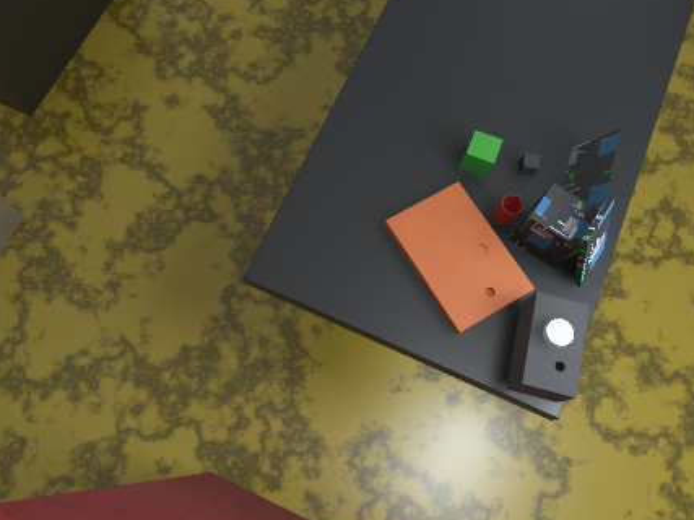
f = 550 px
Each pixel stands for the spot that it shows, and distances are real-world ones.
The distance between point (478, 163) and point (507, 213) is 4 inches.
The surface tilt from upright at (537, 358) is 90°.
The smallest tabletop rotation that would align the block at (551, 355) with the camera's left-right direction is 76°.
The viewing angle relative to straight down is 21°.
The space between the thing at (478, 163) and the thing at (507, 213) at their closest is 2 inches.
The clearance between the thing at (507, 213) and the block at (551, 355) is 5 inches.
